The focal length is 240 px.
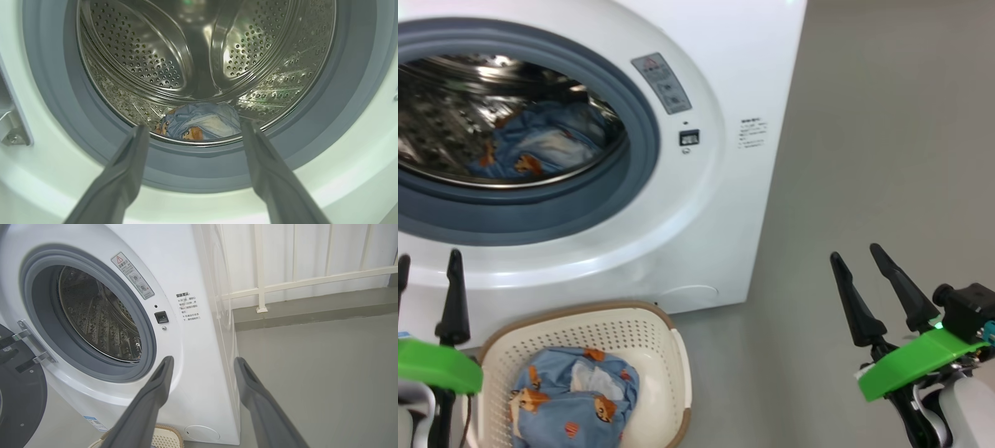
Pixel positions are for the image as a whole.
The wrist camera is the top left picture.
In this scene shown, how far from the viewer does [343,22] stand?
0.756 feet

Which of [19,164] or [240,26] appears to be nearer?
[19,164]

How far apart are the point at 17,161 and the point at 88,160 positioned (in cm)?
6.5

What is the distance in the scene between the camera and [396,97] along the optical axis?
0.250 metres

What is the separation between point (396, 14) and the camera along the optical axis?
188 millimetres

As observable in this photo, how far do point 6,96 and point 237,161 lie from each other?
25.5cm

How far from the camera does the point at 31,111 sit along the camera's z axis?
0.656ft

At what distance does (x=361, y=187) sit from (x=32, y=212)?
38.9cm

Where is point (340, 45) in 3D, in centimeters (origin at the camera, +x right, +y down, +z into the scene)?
(15.0, -7.0, 24.4)

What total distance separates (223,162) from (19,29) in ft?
0.844

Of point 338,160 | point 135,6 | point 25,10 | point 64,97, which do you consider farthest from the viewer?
point 135,6

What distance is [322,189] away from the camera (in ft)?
1.080

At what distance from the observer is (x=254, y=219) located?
35.0cm

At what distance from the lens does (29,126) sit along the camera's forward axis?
20.9 centimetres

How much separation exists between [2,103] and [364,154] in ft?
1.269

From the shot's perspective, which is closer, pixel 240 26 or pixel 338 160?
pixel 338 160

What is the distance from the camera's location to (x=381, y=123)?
27.3 cm

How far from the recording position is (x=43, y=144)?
0.224m

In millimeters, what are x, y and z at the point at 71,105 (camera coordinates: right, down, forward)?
(-109, -5, 206)

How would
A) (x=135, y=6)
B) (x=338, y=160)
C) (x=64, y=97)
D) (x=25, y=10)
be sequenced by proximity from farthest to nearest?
(x=135, y=6) → (x=338, y=160) → (x=64, y=97) → (x=25, y=10)

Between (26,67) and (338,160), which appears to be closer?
(26,67)

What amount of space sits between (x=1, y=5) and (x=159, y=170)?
0.212 metres

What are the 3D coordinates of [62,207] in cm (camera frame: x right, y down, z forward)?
(-14.9, 10.4, 27.0)
